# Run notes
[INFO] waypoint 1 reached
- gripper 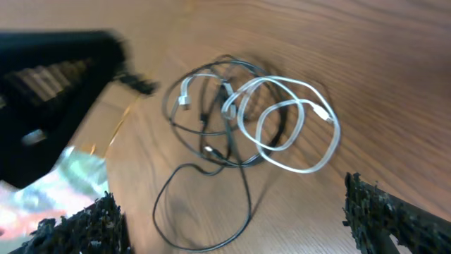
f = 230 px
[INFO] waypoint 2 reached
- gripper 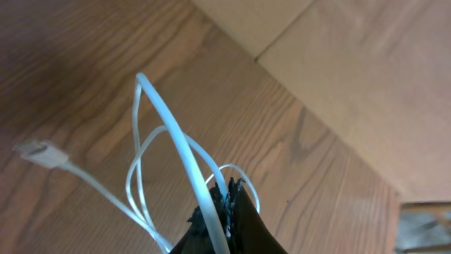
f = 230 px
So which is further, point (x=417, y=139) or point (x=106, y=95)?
point (x=417, y=139)
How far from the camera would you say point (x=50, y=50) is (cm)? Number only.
26.9
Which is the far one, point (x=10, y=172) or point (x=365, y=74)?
point (x=365, y=74)
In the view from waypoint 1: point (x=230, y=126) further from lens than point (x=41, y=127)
yes
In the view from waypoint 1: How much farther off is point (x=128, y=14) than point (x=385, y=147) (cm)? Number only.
45.4
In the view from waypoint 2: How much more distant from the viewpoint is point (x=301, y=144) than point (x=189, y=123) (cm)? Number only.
6.3
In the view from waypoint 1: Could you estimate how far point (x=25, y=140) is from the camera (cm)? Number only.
10.4
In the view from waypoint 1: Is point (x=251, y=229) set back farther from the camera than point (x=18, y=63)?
yes
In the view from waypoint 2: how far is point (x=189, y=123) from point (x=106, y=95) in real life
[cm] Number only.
10.7
